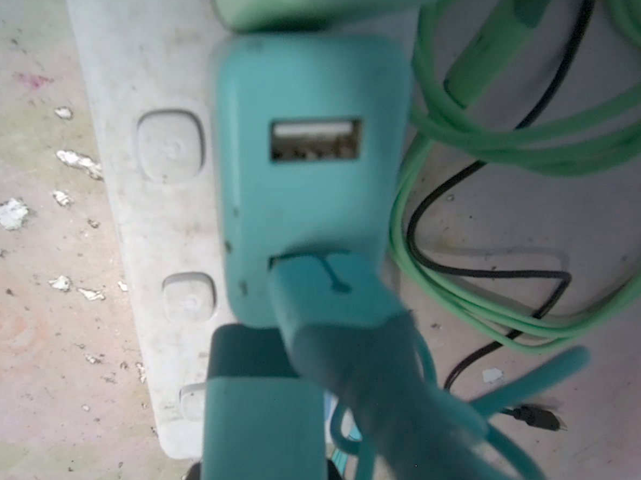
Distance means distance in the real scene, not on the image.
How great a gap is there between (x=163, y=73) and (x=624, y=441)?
1.076ft

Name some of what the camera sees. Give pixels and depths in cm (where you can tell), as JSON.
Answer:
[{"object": "white power strip", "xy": [134, 73], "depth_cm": 8.0}, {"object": "seated teal USB adapter", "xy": [308, 174]}, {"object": "teal USB cable", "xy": [325, 292]}]

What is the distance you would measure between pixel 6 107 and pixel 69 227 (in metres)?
0.04

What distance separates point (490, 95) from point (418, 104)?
0.03 meters

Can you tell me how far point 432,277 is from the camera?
163mm

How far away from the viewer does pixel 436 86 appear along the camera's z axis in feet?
0.41

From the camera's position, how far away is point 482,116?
140 mm

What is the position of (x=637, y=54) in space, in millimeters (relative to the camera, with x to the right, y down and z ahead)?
(101, -56, 146)

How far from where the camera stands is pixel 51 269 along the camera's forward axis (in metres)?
0.12

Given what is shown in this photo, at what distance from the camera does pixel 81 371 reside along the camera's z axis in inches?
5.47

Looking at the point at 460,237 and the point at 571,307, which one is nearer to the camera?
the point at 460,237

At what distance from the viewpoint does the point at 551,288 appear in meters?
0.18

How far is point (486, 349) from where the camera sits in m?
0.19

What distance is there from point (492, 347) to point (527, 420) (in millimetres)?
66

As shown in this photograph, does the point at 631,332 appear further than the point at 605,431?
No

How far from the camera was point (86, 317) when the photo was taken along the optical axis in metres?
0.13

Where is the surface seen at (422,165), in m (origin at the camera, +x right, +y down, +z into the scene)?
(0.035, -0.024, 0.141)

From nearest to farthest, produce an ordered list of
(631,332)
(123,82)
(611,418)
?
(123,82), (631,332), (611,418)
